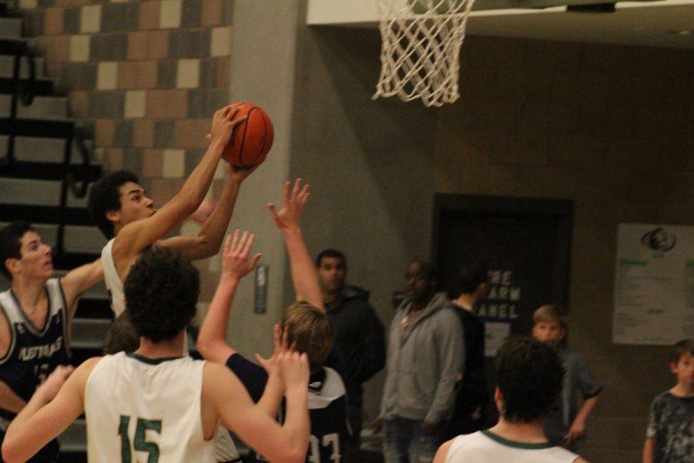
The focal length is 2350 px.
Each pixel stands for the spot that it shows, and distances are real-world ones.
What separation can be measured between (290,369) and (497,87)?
9.78m

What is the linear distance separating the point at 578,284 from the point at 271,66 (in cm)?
274

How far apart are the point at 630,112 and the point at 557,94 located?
54cm

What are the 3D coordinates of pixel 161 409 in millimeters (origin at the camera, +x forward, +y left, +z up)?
(5858, 462, -442)

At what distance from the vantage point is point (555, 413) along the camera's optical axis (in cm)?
1244

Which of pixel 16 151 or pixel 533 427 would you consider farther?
pixel 16 151

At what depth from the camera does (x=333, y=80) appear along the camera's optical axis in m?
14.9

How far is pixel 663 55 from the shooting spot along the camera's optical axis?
16.0 meters

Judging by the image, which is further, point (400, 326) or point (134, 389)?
point (400, 326)

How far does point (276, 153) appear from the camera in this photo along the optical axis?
14580 millimetres

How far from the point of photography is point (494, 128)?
618 inches

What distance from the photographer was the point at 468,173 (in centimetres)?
1570

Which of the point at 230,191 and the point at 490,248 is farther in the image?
the point at 490,248

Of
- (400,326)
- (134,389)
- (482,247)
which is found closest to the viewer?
(134,389)

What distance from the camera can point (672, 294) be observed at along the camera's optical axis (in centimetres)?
1608

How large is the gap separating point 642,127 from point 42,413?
417 inches

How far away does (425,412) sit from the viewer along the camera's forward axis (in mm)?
13141

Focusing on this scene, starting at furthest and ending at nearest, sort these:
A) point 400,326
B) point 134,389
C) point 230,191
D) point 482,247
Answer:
point 482,247 > point 400,326 > point 230,191 > point 134,389

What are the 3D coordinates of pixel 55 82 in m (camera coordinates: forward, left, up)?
(17.93, 2.22, 1.14)

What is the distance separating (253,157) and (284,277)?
17.7 ft

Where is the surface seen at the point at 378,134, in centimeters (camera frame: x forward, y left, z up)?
(1532, -20, 63)

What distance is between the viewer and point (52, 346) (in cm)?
967

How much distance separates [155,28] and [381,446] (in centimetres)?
358
